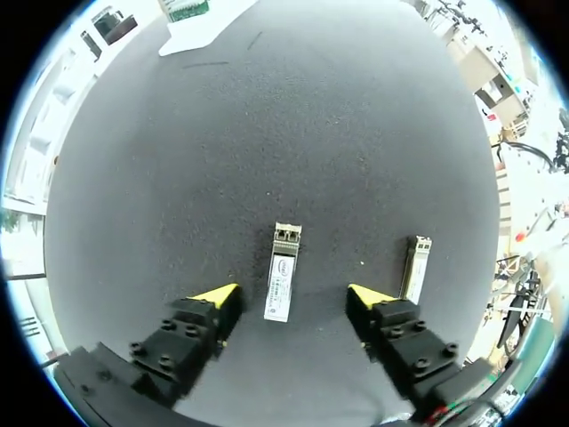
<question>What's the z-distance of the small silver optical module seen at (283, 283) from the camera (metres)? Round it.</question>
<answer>About 0.10 metres.</answer>
